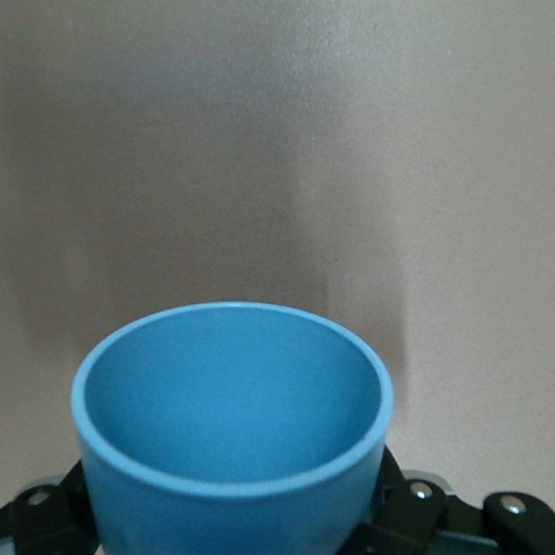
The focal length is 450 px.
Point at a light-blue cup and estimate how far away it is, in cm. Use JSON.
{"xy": [234, 420], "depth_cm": 14.9}
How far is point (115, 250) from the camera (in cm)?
17.2
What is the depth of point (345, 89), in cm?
16.5
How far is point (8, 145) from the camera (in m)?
0.169
